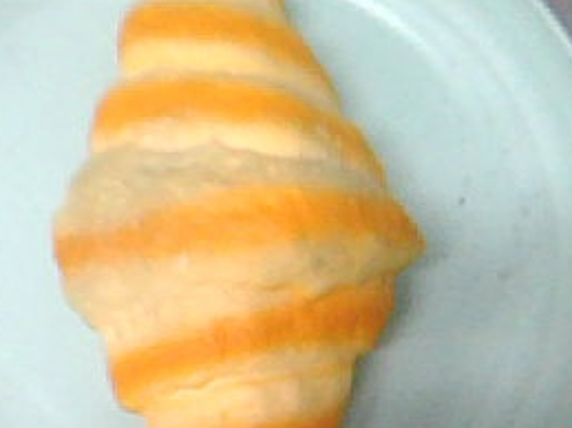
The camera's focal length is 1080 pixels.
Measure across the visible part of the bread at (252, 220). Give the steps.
Physical span ~ 7.7 cm
Endpoints: (82, 313), (373, 156)
Span in the image = sqrt((373 - 82)**2 + (313 - 156)**2) = 331 px
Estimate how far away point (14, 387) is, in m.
0.265
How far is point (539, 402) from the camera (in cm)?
26.0
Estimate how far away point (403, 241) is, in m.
0.246
